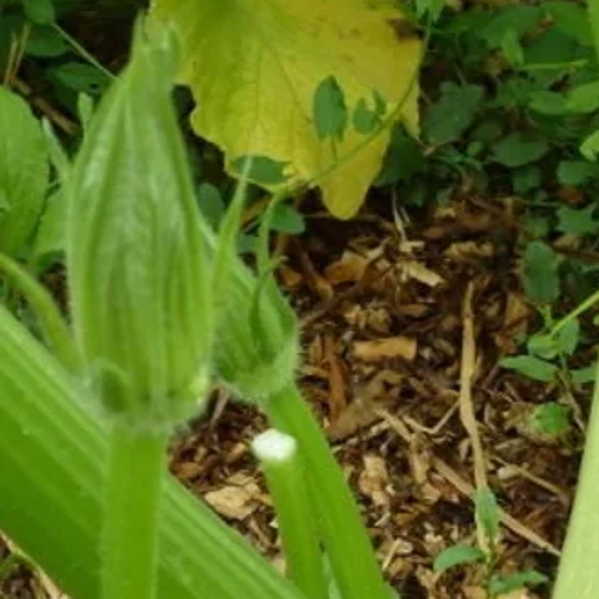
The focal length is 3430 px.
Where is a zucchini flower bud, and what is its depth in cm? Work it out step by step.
Position in the image: (139, 252)
Opposite edges: (139, 26), (146, 430)
Apparent size = √((146 - 139)² + (430 - 26)²) = 404 px
Actual size ≈ 6.6 cm
Distance from the camera = focal length · actual size / apparent size = 3430 · 6.6 / 404 = 56.0 cm
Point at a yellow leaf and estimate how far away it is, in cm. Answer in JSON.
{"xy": [294, 30], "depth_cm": 96.6}
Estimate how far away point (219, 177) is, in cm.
95.6
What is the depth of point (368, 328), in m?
0.961
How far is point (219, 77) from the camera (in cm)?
95.1
